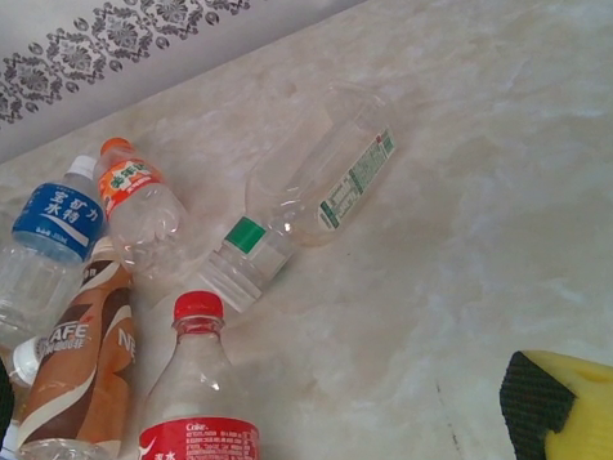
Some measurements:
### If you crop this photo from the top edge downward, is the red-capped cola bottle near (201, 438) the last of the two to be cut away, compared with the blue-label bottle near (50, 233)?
yes

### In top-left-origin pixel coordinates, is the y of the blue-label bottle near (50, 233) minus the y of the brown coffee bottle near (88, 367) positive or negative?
negative

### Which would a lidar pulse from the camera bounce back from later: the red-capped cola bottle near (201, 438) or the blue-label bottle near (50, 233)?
the blue-label bottle

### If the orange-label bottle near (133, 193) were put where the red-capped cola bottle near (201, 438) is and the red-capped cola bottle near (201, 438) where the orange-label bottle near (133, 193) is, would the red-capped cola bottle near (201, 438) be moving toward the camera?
no

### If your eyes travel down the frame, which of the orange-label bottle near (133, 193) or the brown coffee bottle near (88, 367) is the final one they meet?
the brown coffee bottle

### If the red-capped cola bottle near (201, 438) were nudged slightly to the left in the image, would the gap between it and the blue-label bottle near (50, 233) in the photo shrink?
yes

